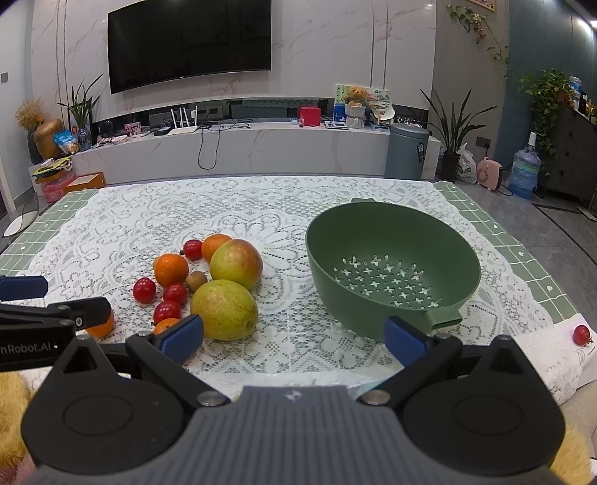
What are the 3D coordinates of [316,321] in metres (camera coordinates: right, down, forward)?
(0.025, 0.078, 0.308)

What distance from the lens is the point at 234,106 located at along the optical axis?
5.958 feet

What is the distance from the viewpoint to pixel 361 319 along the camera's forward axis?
9.46 inches

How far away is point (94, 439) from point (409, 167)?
5.914 ft

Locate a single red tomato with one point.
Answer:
(581, 334)

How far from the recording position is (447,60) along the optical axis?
60.36 inches

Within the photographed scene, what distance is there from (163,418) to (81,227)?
2.022 feet

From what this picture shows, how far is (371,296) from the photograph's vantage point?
33.9 cm

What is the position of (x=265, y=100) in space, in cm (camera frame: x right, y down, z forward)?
(-21.4, -108.6, 180.9)

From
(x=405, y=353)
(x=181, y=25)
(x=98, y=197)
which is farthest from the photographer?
(x=181, y=25)

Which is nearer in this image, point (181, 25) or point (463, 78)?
point (181, 25)

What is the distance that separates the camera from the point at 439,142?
169.6 cm

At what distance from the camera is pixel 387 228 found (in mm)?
375

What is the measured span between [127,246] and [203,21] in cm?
179.0

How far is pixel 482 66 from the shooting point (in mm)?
1505

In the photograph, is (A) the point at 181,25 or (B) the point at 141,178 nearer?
(A) the point at 181,25

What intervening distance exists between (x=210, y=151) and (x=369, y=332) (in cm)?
175.4

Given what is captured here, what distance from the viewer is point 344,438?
0.142ft
